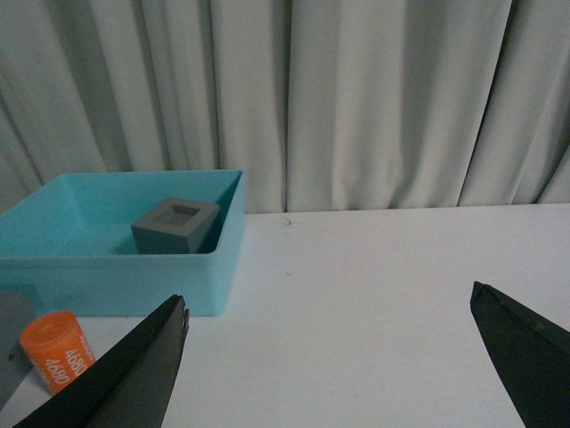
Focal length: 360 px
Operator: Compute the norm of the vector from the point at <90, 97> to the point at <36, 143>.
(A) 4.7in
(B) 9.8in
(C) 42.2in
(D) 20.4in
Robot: (A) 4.7in
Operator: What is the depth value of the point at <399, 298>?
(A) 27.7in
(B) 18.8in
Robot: (B) 18.8in
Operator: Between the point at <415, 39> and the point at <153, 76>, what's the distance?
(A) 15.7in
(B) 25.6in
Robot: (A) 15.7in
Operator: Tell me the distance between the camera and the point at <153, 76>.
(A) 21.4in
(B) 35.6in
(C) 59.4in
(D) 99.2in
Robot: (A) 21.4in
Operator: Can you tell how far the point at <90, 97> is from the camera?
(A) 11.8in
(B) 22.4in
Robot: (B) 22.4in
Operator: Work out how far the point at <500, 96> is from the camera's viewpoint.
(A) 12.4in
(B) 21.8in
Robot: (B) 21.8in
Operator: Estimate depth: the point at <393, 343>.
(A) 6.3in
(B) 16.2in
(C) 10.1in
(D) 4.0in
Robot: (B) 16.2in
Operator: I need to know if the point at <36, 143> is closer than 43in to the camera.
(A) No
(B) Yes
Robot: (B) Yes
